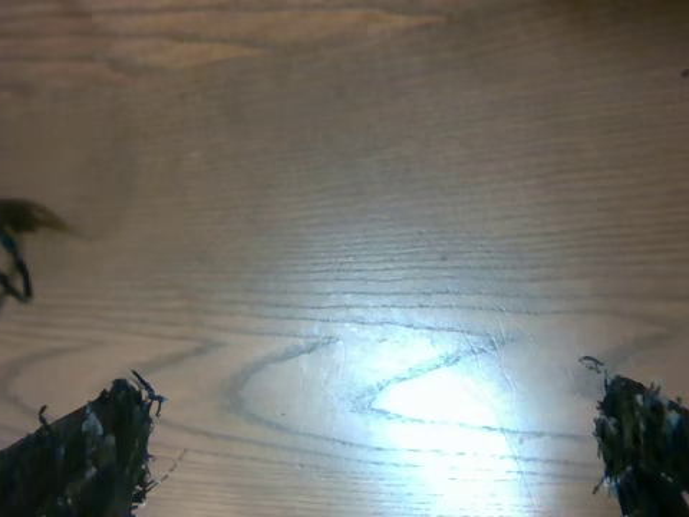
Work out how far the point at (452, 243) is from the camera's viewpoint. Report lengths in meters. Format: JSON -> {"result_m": 0.269}
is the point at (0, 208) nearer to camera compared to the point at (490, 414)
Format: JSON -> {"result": false}
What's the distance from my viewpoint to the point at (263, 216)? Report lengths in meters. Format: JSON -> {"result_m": 0.296}
